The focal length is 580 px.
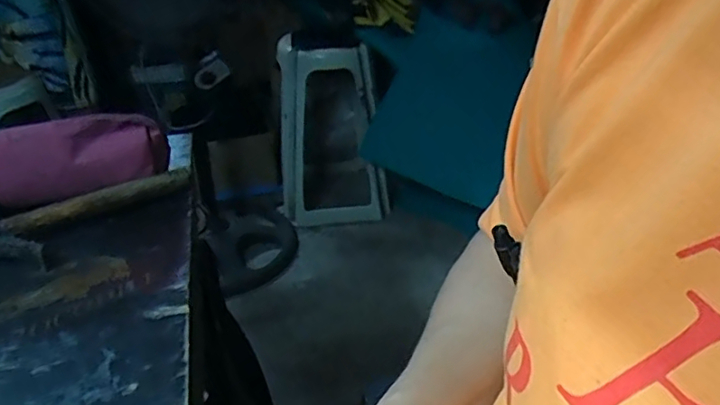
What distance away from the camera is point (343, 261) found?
166.0 centimetres

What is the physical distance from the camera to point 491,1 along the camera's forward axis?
174.6 centimetres

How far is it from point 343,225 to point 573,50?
5.057 feet

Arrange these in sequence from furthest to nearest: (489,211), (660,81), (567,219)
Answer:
(489,211)
(567,219)
(660,81)

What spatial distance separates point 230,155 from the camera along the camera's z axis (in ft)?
5.88

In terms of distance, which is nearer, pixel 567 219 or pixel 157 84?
pixel 567 219

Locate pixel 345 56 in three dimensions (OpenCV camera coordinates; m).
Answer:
(-0.040, -0.404, 1.609)

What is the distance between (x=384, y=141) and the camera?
165.5cm

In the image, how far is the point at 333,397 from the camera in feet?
4.11

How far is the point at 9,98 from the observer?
1.35 m

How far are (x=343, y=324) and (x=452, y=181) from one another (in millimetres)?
553

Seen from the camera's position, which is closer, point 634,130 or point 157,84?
point 634,130

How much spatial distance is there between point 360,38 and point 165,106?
777mm

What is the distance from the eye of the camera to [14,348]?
0.39 metres

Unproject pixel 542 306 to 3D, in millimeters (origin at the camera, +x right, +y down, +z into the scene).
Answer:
(71, 40, 225)

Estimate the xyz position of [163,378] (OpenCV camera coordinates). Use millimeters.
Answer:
(-124, 111, 363)

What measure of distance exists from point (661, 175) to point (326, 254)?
4.956 feet

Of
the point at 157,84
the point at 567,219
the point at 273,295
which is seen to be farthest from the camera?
the point at 157,84

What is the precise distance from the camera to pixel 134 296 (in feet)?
1.40

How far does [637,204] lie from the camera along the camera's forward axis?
7.82 inches

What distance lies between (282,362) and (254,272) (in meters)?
0.33

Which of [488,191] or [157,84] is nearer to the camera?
[488,191]

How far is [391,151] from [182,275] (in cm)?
125.4
